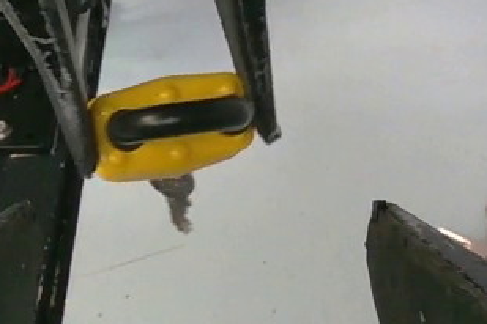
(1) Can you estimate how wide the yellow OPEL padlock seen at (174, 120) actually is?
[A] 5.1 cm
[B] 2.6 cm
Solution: B
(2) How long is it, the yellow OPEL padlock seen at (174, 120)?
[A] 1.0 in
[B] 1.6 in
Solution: B
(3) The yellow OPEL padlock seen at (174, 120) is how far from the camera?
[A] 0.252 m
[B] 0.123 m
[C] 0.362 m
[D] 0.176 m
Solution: D
